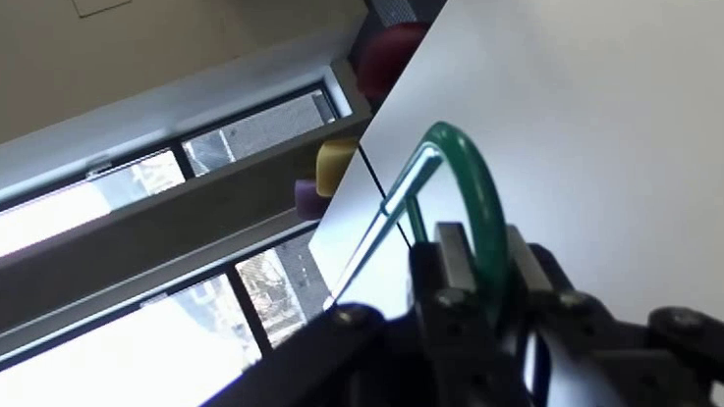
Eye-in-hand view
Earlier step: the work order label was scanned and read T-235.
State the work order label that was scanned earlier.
T-235
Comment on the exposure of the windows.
Overexposed, with blown-out bright areas.
Check the photo: how much farther is the spot at pixel (296, 173) than the spot at pixel (705, 59)? Measure in feet. Just the number.
9.6
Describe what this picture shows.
A tilted view of a room shows a black gripper with a curved green object in front of a pale table, with colourful seats and bright windows beyond.
What's the as-the-crow-flies distance from the spot at pixel (206, 359) to the spot at pixel (21, 293)? Measure in feet. Just the number.
3.3
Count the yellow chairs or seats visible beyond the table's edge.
There is one yellow seat visible.
